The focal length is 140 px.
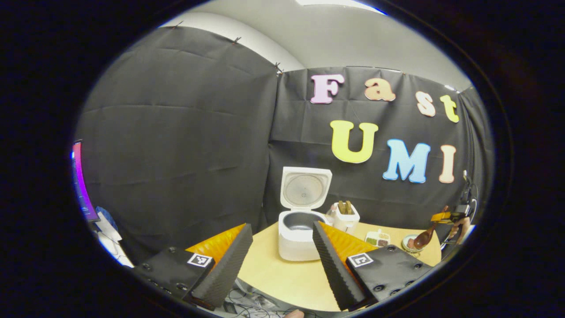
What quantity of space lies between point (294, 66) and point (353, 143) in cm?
251.6

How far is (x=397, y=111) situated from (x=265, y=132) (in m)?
1.086

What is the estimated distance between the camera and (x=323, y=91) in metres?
1.020

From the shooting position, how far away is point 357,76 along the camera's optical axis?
856mm

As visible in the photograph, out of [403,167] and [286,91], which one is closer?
[403,167]

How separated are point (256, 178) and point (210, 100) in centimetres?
75.1

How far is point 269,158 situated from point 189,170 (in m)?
0.717

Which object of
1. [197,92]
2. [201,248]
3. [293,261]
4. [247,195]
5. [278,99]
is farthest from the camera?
[278,99]

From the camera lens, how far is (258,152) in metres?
1.119

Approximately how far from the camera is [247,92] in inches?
36.90

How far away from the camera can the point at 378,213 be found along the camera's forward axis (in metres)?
0.792

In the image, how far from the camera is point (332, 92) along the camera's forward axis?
0.977m

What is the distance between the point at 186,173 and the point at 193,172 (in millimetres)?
41

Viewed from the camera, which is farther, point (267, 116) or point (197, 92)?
point (267, 116)

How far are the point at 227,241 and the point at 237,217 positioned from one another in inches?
40.52

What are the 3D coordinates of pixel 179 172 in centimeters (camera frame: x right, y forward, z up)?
(-56.5, 61.5, -7.0)

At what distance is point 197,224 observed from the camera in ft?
2.280

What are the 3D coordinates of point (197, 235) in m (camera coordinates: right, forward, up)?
(-0.568, 0.686, -0.568)

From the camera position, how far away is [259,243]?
1.946 feet

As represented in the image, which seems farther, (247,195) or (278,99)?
(278,99)

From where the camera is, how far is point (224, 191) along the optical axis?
0.879m

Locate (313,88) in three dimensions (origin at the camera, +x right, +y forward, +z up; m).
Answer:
(0.263, 1.065, 0.717)

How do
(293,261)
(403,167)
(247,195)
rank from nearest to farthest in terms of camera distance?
(293,261)
(403,167)
(247,195)
